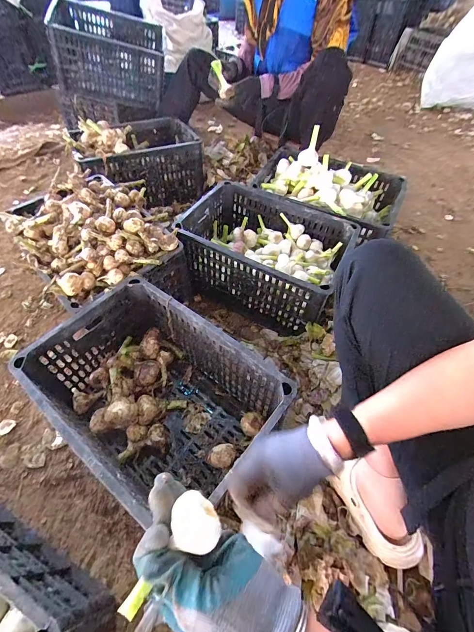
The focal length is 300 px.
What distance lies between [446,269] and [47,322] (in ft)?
4.550

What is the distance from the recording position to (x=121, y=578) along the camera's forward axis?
53.0 cm

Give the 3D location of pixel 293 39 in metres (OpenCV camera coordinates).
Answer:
(0.198, -0.963, 1.035)

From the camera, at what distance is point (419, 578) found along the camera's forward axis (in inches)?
20.73

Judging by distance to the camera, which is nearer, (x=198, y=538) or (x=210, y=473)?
(x=198, y=538)

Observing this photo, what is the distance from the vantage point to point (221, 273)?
82.5 cm

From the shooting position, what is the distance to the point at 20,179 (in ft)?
4.598

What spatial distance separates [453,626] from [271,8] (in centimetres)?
130.7

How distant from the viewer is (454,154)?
68.82 inches

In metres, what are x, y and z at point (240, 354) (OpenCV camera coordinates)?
(0.006, 0.073, 0.562)

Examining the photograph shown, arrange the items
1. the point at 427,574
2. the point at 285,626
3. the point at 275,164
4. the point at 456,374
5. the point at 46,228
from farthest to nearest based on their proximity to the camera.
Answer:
the point at 275,164 → the point at 46,228 → the point at 427,574 → the point at 456,374 → the point at 285,626

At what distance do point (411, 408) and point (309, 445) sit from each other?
0.117 metres

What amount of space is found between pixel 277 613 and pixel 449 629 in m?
0.175

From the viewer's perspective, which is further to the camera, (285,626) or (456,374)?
(456,374)

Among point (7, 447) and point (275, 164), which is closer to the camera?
point (7, 447)

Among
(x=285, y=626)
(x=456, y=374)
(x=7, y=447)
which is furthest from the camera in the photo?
(x=7, y=447)

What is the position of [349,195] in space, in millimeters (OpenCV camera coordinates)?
(361, -387, 952)

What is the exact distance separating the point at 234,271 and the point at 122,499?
1.832 feet

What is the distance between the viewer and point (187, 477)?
604 millimetres

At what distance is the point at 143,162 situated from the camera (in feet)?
3.585

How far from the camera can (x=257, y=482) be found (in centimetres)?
34.2

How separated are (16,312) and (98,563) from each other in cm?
71.7

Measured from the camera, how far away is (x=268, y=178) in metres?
1.022
